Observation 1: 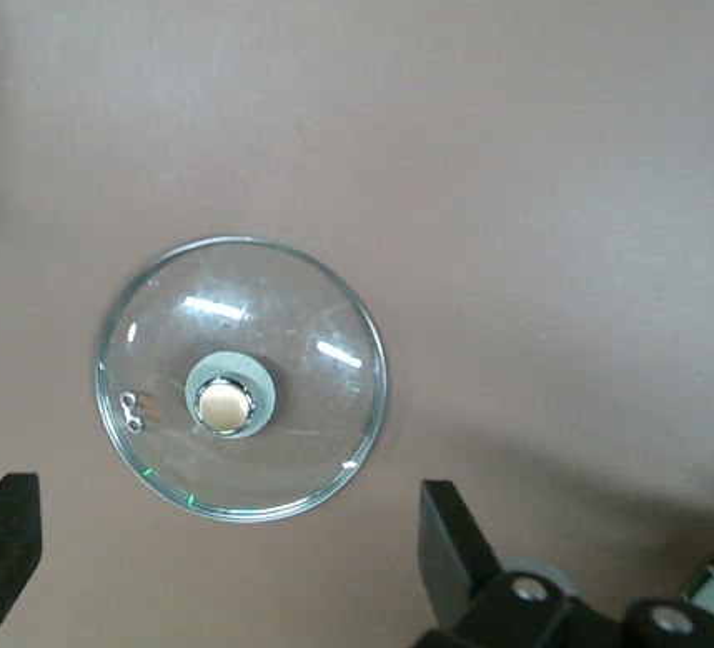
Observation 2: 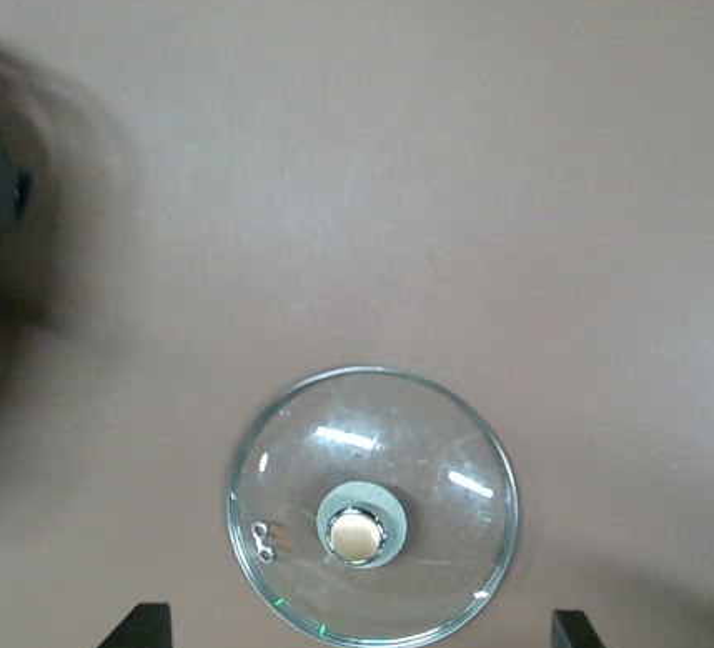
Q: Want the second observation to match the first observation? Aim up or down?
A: Down
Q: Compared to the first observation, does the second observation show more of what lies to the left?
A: Yes
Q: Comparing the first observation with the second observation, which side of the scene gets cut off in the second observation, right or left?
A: Right
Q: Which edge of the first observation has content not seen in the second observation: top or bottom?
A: Bottom
